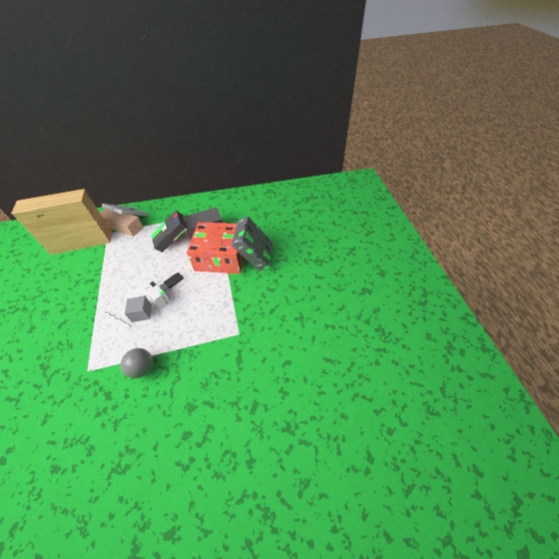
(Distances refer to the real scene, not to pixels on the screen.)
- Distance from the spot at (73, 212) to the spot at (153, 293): 23 centimetres
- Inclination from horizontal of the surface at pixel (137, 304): 1 deg
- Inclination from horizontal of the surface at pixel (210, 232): 0 deg
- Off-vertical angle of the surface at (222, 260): 0 deg
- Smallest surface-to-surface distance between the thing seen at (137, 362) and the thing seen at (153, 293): 8 centimetres
